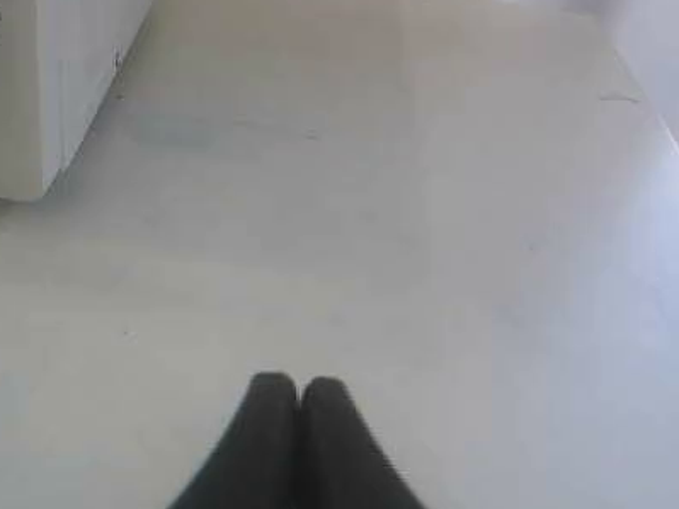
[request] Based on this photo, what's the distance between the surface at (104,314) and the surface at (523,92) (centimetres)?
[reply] About 36.0 cm
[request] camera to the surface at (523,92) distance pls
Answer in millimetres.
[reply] About 595 mm
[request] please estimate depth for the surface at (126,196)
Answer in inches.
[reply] About 16.8 in
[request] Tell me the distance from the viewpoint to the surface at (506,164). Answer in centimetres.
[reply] About 51.0 cm
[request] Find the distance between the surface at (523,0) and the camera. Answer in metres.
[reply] About 0.764 m
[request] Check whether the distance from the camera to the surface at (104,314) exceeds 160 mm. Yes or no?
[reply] Yes
